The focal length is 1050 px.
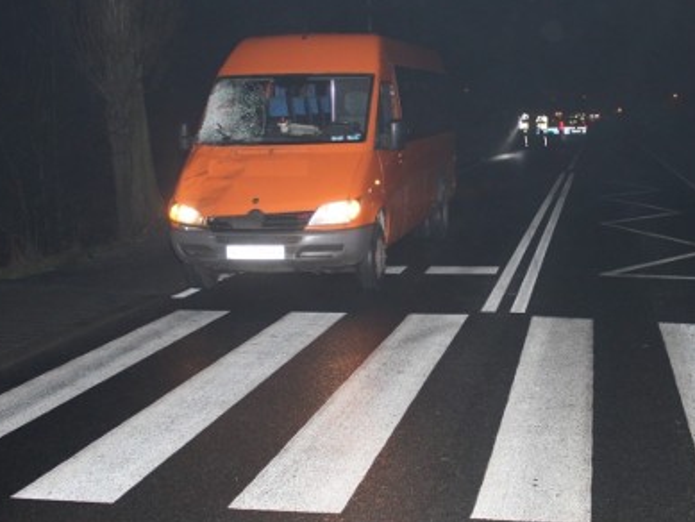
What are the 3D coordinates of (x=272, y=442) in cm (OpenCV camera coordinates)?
(-43, 104, 603)

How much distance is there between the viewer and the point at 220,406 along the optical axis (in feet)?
22.5

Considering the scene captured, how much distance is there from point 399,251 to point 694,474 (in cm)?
994

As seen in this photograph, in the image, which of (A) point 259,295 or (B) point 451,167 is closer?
(A) point 259,295

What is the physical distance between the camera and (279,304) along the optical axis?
1073cm

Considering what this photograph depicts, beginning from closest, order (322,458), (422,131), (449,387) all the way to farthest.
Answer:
(322,458)
(449,387)
(422,131)

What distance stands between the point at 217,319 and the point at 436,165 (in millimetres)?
6601

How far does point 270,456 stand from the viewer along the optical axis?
5770 mm

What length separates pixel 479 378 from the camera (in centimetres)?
741

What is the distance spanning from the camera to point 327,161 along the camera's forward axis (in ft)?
36.5

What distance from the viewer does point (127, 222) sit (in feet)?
56.6

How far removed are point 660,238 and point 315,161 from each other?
756cm

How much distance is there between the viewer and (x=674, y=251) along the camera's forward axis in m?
14.8

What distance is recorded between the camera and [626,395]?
685cm

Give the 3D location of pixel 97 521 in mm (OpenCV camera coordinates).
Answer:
(-1154, 1205, 4924)

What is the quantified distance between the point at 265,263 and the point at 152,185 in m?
7.41

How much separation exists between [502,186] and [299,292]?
18270 millimetres

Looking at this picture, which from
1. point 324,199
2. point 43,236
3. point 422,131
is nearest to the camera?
point 324,199

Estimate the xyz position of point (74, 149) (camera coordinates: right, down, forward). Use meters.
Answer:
(-6.42, -2.63, 25.32)

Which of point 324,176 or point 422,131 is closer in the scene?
point 324,176

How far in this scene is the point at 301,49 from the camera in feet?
40.9

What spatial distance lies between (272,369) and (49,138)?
51.6ft
